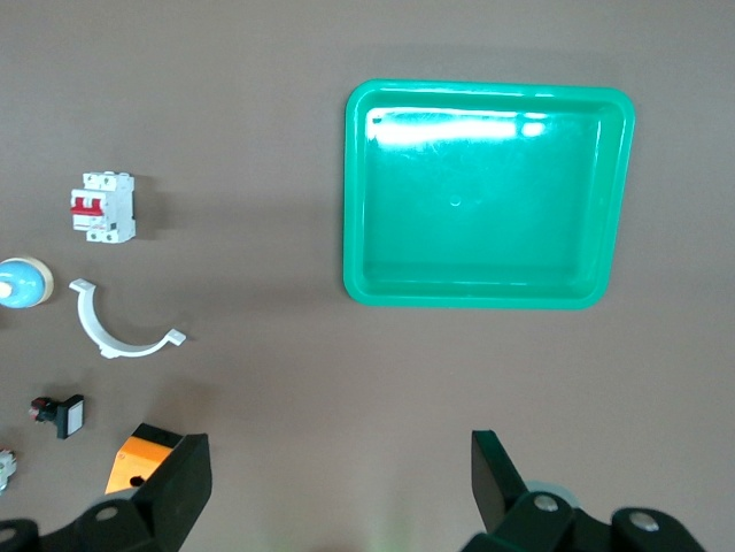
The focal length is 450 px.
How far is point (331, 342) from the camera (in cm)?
59.5
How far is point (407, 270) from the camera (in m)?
0.57
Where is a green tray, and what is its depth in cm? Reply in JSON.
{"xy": [484, 189], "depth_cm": 54.6}
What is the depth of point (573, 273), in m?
0.58
